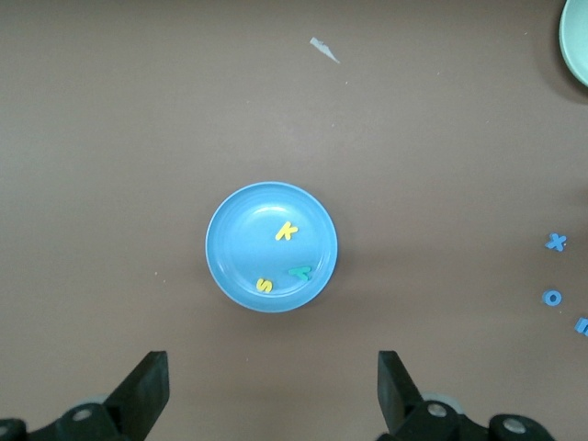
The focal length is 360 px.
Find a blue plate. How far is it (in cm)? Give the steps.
Position in the image: (270, 234)
Opposite edges: (206, 247), (336, 247)
Span in pixels = 336 − 206 = 130 px
Physical span ≈ 19.5 cm
Depth = focal length × physical span ÷ span in pixels = 360 × 19.5 ÷ 130 = 54.0 cm
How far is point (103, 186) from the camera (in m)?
0.551
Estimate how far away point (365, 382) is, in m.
0.576
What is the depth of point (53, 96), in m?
0.538
